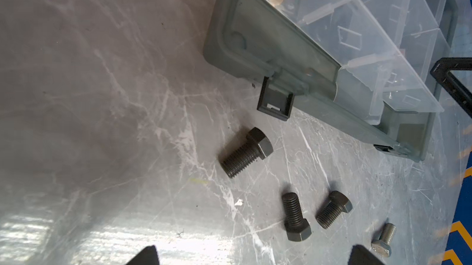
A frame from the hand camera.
Which side of the silver bolt @ (381, 245), left or right in the camera view, faces away from the black screw @ (258, 147)? Answer in JSON.
=> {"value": "right"}
Going left to right through the image, is the black screw @ (258, 147) the first of the silver bolt @ (381, 245) and the black screw @ (258, 147) you would count? Answer in JSON.
=> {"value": "yes"}
Suppose someone stood far beyond both objects, looking straight back toward the camera. Which would be farther from them, the black screw @ (258, 147) or the silver bolt @ (381, 245)? Answer in JSON.
=> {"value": "the black screw"}
Sorting items by how far they are from the camera, closest first, does the black screw @ (258, 147) come after the silver bolt @ (381, 245)? Answer in JSON.
=> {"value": "no"}
